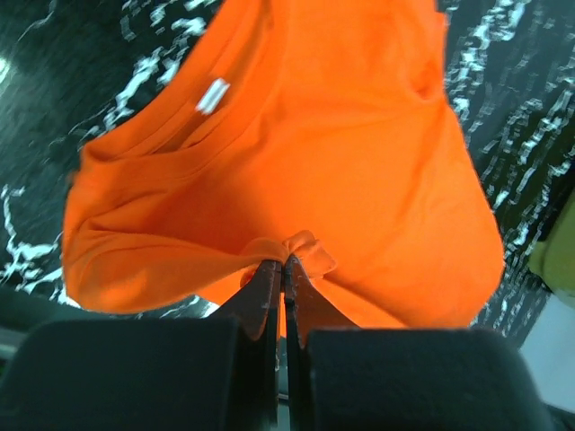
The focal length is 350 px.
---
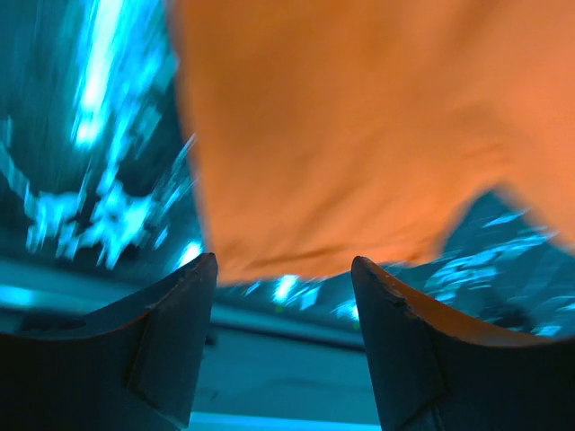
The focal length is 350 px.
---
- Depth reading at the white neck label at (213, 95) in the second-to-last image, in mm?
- About 269 mm.
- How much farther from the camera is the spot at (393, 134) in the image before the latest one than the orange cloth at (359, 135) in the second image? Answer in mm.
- 202 mm.
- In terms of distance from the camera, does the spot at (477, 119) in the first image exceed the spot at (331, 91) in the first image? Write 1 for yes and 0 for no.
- 1
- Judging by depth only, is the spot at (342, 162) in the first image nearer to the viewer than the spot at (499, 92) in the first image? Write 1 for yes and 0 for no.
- 1
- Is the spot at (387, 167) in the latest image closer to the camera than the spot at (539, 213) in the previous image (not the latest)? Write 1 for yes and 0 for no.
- 1
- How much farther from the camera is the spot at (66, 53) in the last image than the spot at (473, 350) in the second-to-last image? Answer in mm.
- 109 mm.
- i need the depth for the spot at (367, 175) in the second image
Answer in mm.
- About 191 mm.
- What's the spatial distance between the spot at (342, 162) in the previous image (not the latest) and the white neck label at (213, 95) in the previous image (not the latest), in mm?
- About 148 mm.
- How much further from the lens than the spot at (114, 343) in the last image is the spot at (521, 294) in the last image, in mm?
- About 238 mm.
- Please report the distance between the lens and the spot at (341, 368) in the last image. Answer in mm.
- About 321 mm.
